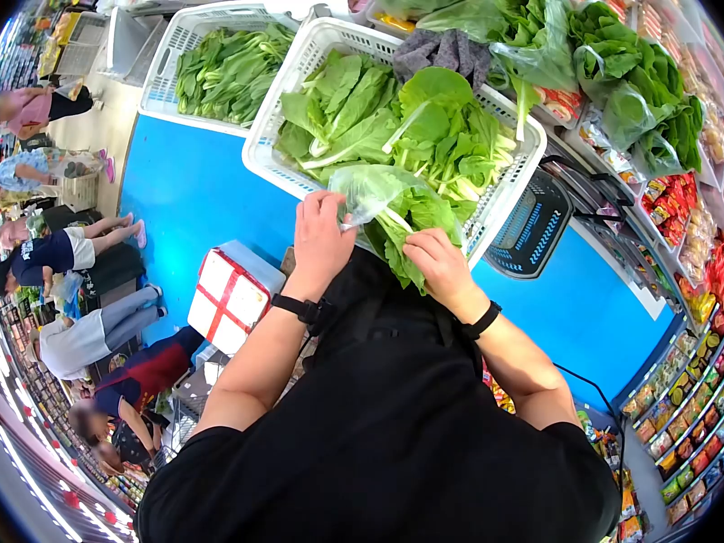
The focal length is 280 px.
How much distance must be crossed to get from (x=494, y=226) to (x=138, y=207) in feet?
8.651

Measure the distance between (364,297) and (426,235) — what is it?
21.3 centimetres

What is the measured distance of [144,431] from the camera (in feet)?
2.934

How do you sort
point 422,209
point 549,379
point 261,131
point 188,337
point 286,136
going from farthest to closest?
point 188,337 → point 286,136 → point 261,131 → point 422,209 → point 549,379

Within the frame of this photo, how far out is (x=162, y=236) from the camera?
1.883 meters

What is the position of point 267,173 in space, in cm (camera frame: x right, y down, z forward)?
(-22.1, -22.7, 59.7)

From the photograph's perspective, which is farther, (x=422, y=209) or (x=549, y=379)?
(x=422, y=209)

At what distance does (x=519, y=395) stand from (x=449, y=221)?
0.345 meters

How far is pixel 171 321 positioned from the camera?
7.074ft

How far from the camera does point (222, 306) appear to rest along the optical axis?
1.376 metres

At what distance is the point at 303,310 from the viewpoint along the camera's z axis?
0.429m

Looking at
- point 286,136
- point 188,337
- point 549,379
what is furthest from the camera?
point 188,337

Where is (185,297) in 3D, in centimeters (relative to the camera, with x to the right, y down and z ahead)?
(-157.5, 25.1, 211.2)

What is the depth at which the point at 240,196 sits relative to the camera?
5.469 feet

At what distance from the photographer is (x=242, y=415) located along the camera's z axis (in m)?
0.295

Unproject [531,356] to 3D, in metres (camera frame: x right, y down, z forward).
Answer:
(0.279, 0.143, 0.383)

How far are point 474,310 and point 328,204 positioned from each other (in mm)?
302

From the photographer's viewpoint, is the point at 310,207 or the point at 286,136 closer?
the point at 310,207

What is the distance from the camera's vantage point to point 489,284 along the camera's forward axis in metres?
1.130

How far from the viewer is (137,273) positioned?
6.628ft

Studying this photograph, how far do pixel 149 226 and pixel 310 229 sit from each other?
2255 mm

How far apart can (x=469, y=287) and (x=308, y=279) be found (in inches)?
10.46

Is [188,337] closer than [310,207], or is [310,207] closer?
[310,207]
